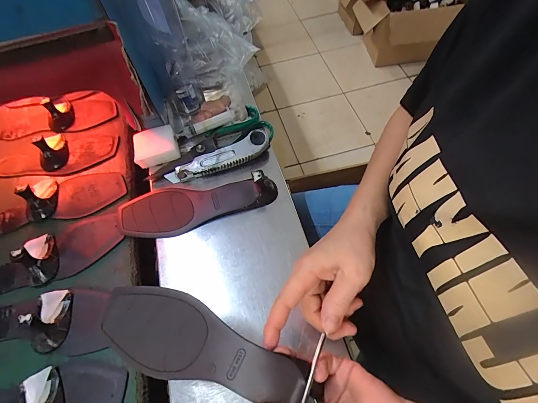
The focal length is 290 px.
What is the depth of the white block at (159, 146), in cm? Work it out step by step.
Edges: (133, 159), (179, 147)
Real size parallel to the image plane ~ 7.4 cm
Size in pixels = sqrt((179 - 133)**2 + (159 - 147)**2) = 48 px
Depth = focal length * real size / size in pixels = 290 * 7.4 / 48 = 44.7 cm
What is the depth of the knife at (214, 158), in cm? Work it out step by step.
Edges: (169, 181), (271, 132)
Real size parallel to the image plane ~ 17.1 cm
Size in pixels = sqrt((271 - 169)**2 + (181 - 132)**2) = 113 px
Depth = focal length * real size / size in pixels = 290 * 17.1 / 113 = 43.9 cm
